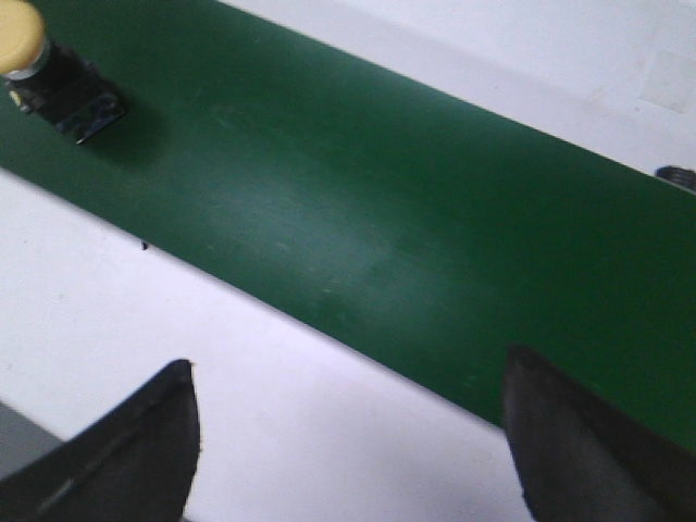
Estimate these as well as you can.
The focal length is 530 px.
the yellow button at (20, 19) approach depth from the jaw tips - 16.5 centimetres.
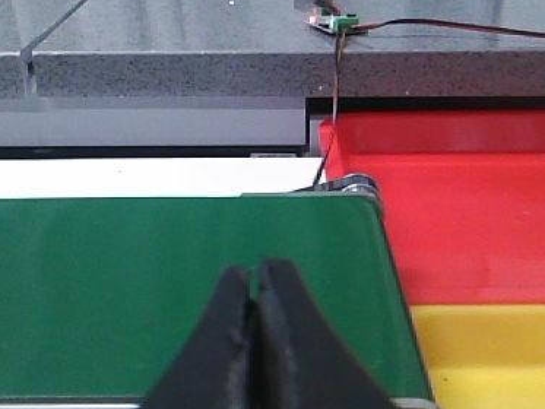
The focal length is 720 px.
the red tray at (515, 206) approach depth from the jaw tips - 36.9 centimetres.
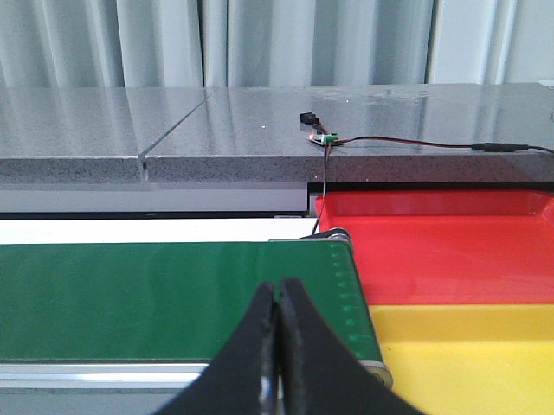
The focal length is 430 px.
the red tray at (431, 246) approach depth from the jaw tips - 37.0 centimetres.
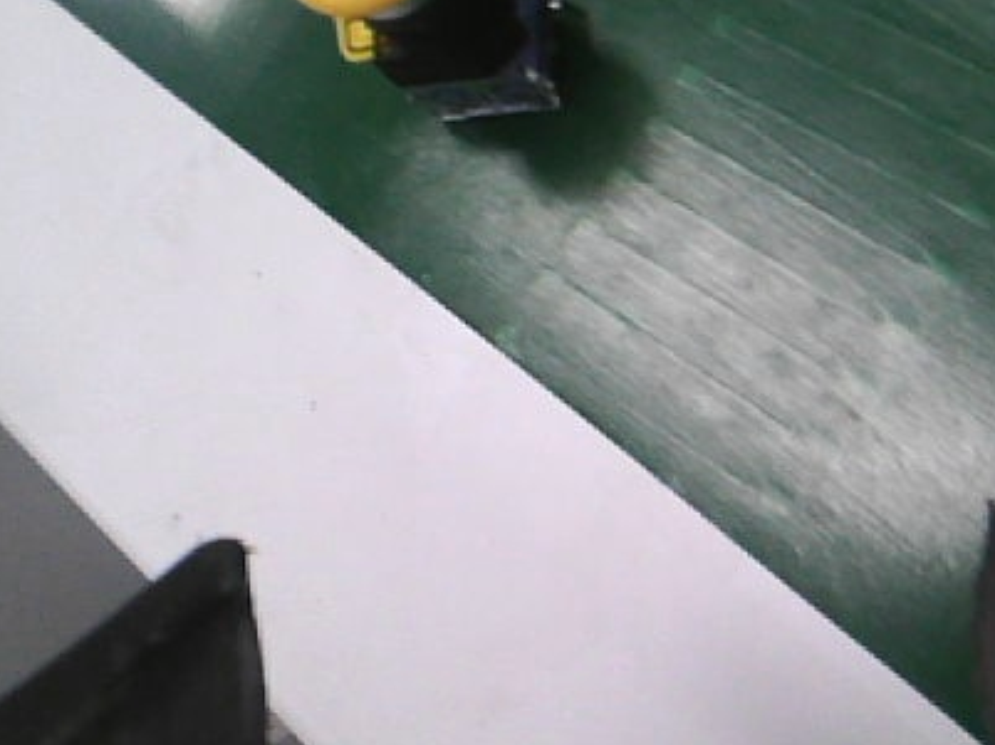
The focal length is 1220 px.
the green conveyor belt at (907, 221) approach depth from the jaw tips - 15.5 centimetres.
